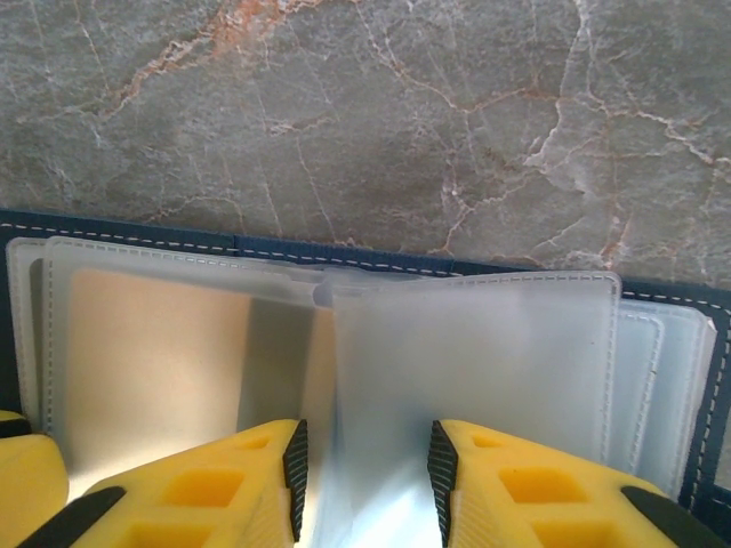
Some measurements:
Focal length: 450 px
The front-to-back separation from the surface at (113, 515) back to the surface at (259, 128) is 3.3cm.
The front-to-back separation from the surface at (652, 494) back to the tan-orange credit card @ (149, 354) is 3.2cm.
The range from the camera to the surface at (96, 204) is 9.5cm.
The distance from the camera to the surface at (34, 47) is 9.0cm.
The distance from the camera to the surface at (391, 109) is 8.6cm.
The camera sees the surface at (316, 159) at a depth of 8.9cm.
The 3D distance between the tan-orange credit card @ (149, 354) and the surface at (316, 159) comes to 5.4cm.
